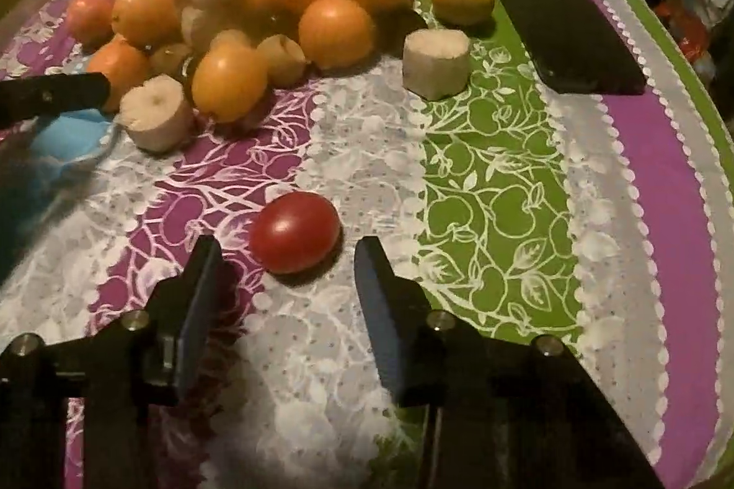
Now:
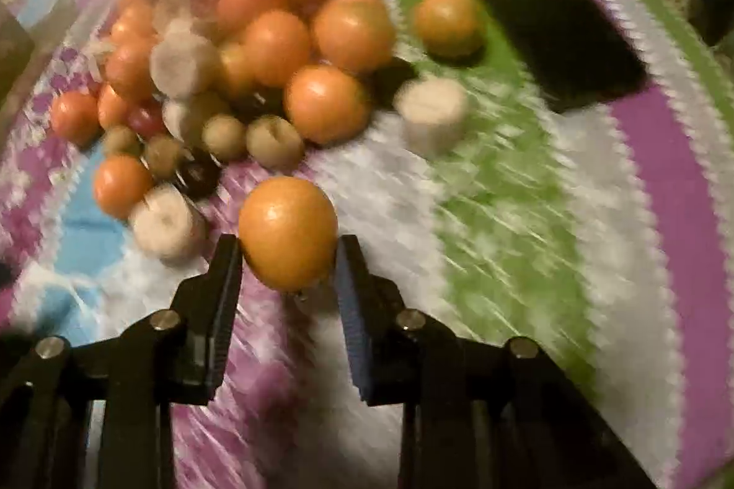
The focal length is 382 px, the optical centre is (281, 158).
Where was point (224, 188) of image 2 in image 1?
hidden
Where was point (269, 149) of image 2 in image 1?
[273, 59]
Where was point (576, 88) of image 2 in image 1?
[573, 73]
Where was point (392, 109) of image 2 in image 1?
[398, 55]
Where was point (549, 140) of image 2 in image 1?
[542, 106]
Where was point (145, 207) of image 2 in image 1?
[140, 87]
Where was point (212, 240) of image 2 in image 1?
[195, 135]
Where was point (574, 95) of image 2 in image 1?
[571, 78]
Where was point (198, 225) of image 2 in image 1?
[187, 116]
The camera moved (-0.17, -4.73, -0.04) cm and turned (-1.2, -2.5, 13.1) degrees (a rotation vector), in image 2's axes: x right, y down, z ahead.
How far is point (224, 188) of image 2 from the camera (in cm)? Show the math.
Match in image 1: hidden, so can't triangulate
Depth ≈ 19.7 cm
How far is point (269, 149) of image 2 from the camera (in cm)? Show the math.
Match in image 1: (273, 59)
Lens distortion: small
With the camera's turn undone = (273, 59) rotated by (1.2, 2.5, -13.1) degrees = (266, 53)
Shift in y = 53 − 149 = -96 px
Pixels from centre = 53 − 158 = -105 px
Depth = (focal length × move down − pixels from centre × move ahead) ÷ shift = (382 × (-4.73) − (-105) × (-0.04)) ÷ (-96) = (-1806.86 − 4.2) ÷ (-96) = -1811.06 ÷ (-96) = 18.9 cm
